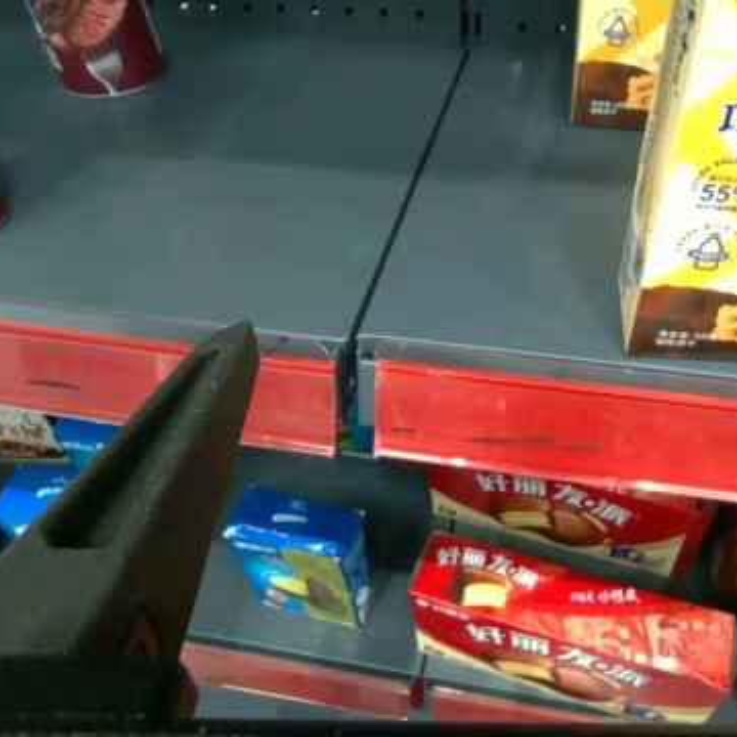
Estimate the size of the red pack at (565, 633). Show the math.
True span ≈ 24.2 cm
Endpoints: (413, 590), (731, 681)
Span in pixels = sqrt((731 - 413)^2 + (681 - 590)^2) = 331 px
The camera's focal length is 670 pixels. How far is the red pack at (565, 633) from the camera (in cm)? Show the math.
Depth = focal length * true span / span in pixels = 670 * 24.2 / 331 = 49.0 cm
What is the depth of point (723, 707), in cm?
55.2
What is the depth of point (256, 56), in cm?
43.8
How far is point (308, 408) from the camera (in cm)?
27.6
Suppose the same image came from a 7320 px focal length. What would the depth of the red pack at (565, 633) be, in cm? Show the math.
Depth = focal length * true span / span in pixels = 7320 * 24.2 / 331 = 535.2 cm
